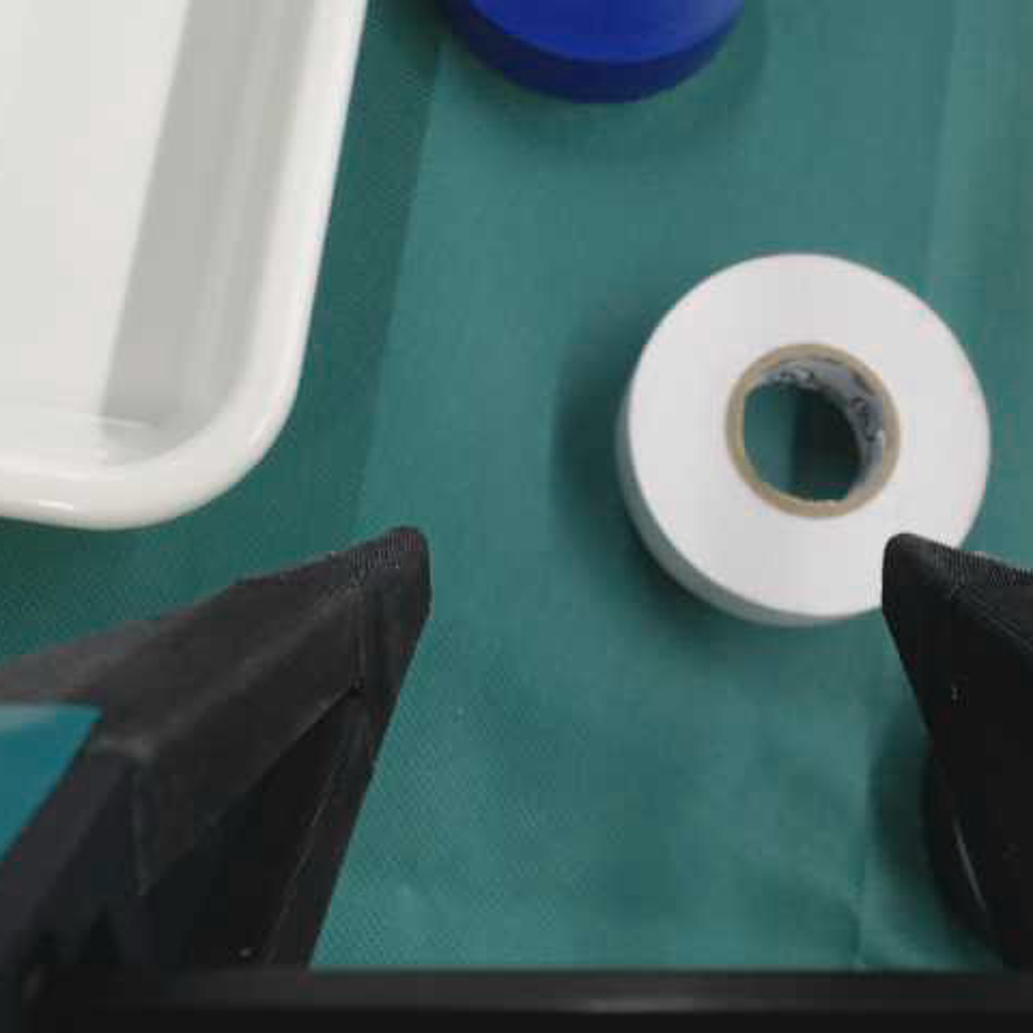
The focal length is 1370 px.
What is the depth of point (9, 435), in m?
0.26
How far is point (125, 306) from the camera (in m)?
0.27
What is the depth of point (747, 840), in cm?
27.4
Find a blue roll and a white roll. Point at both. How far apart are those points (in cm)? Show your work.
Blue roll: pixel (567, 48), depth ≈ 28.4 cm
White roll: pixel (810, 321), depth ≈ 28.1 cm
Difference in the image plane ≈ 7.6 cm
Depth difference = 28.4 − 28.1 = 0.3 cm
Distance = √(difference in the image plane² + depth difference²) = √(7.6² + 0.3²) = 7.6 cm
